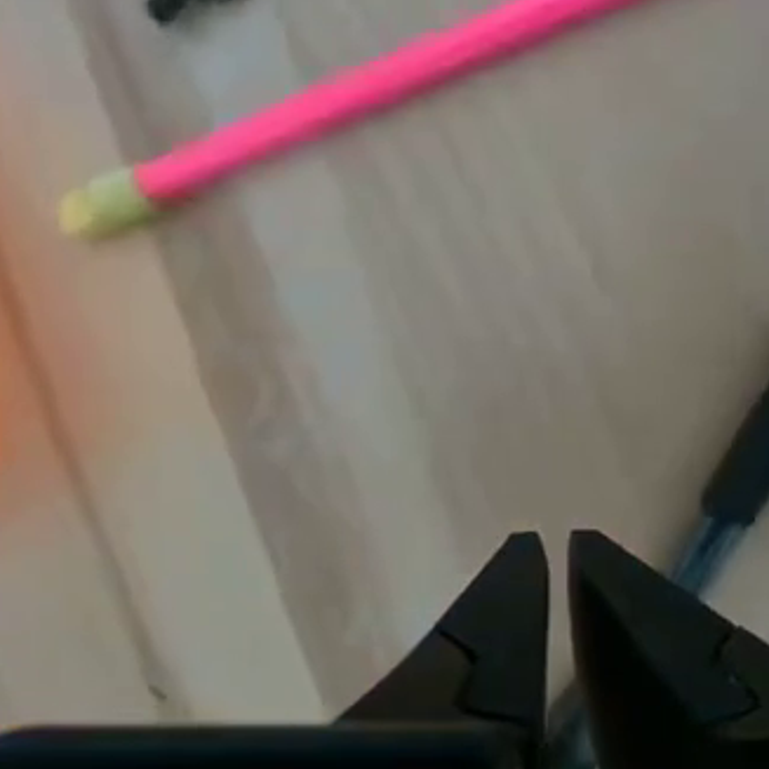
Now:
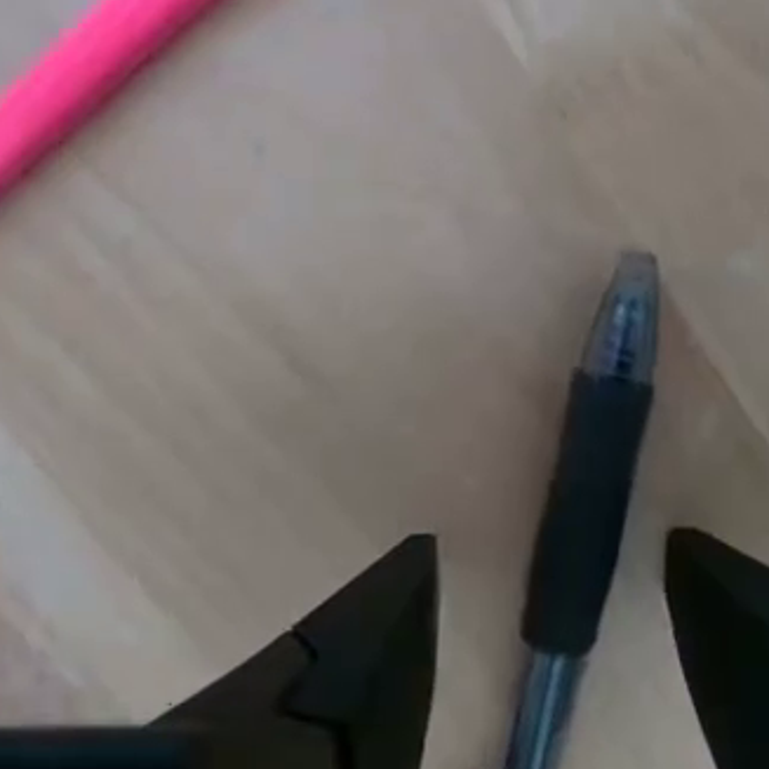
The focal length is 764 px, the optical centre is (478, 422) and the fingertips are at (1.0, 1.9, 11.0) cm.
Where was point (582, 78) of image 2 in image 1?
out of view
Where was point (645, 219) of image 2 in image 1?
out of view
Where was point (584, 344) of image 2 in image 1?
out of view
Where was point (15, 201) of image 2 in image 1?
[438, 96]
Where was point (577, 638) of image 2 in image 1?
[744, 514]
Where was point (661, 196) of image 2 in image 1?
out of view
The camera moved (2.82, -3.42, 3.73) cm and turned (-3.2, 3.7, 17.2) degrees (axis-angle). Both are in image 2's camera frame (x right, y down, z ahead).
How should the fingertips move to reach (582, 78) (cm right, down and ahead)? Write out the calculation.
Match in image 1: out of view, so can't triangulate
Estimated depth ≈ 9.3 cm
Right of the camera = (x − centre x) × depth / focal length = (582 − 478) × 9.3 / 764 = 1.3 cm
Down from the camera = (y − centre y) × depth / focal length = (78 − 422) × 9.3 / 764 = -4.2 cm
Offset = (right, down, depth) − fingertips = (1.3, -4.2, 9.3) − (1.0, 1.9, 11.0) = (0.3, -6.1, -1.7) cm
Between the fingers? no
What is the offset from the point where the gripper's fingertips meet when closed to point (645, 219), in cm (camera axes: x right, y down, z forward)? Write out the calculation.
Match in image 1: out of view, so can't triangulate
Estimated depth ≈ 9.7 cm
Right of the camera = (x − centre x) × depth / focal length = (645 − 478) × 9.7 / 764 = 2.1 cm
Down from the camera = (y − centre y) × depth / focal length = (219 − 422) × 9.7 / 764 = -2.6 cm
Offset = (right, down, depth) − fingertips = (2.1, -2.6, 9.7) − (1.0, 1.9, 11.0) = (1.1, -4.5, -1.3) cm
Between the fingers? no
